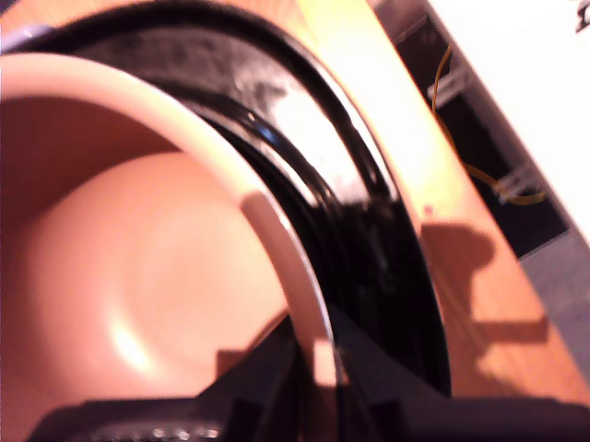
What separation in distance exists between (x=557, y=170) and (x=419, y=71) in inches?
18.72

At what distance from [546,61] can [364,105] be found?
4.35 inches

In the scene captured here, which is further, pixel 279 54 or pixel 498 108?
pixel 498 108

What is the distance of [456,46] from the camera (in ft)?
0.86

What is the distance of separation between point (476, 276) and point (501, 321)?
0.04 metres

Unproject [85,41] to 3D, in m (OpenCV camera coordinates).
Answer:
(-0.075, -0.062, 0.147)

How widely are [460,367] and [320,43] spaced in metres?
0.24

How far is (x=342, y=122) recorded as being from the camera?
5.47 inches

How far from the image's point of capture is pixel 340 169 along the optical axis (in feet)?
0.46

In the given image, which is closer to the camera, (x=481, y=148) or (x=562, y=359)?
(x=562, y=359)

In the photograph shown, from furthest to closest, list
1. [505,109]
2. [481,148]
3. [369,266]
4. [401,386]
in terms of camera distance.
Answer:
1. [481,148]
2. [505,109]
3. [369,266]
4. [401,386]

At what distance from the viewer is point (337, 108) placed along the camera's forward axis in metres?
0.14

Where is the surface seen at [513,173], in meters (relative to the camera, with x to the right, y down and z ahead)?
(0.334, -0.072, 0.653)

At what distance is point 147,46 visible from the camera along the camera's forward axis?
0.477 feet

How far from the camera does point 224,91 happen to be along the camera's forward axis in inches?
5.65

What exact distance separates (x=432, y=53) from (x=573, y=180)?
1.595 feet

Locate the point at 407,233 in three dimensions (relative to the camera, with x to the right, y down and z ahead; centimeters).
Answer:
(3.5, 0.5, 13.6)

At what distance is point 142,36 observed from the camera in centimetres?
14.5

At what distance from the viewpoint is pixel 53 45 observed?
144 millimetres

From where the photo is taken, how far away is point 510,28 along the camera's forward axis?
255 mm

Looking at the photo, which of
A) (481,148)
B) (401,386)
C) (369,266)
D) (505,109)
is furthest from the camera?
(481,148)

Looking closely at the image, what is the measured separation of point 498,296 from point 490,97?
0.13m
